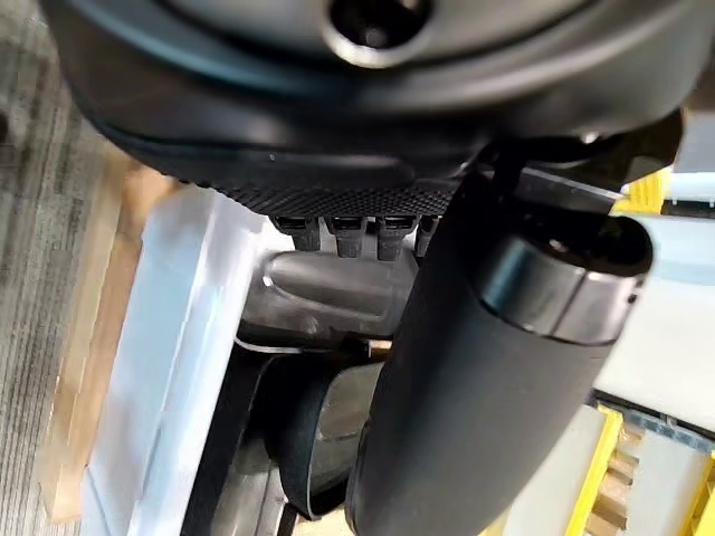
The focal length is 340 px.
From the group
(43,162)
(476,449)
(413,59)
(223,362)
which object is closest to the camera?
(413,59)

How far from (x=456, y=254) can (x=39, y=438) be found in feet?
2.463

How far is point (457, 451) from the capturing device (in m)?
0.086

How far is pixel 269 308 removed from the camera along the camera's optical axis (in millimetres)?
333

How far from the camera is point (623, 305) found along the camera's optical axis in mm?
62

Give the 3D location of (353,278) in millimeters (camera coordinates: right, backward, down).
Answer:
(-25, -395, -6)

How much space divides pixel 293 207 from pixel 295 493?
317mm

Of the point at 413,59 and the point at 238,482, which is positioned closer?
the point at 413,59

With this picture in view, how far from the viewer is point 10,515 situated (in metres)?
0.520

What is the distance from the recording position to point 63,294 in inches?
20.15

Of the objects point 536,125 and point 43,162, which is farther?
point 43,162

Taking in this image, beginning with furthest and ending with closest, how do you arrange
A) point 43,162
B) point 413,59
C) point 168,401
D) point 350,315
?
point 43,162, point 350,315, point 168,401, point 413,59

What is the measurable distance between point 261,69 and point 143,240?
18.70 inches

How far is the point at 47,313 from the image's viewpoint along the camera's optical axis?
0.504 m

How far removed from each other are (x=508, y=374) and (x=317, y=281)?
30.7 cm

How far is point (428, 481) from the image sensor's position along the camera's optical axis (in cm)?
9.5

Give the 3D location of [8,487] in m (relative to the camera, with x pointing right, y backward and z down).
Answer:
(-0.566, -0.511, 0.314)

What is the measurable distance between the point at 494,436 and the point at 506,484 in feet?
0.060

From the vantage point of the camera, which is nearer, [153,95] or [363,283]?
[153,95]

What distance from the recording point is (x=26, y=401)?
1.660 ft

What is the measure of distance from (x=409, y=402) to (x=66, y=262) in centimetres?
62.9

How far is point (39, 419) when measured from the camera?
1.719 feet

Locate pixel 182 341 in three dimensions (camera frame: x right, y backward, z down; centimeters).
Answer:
(-16.4, -29.3, 4.9)
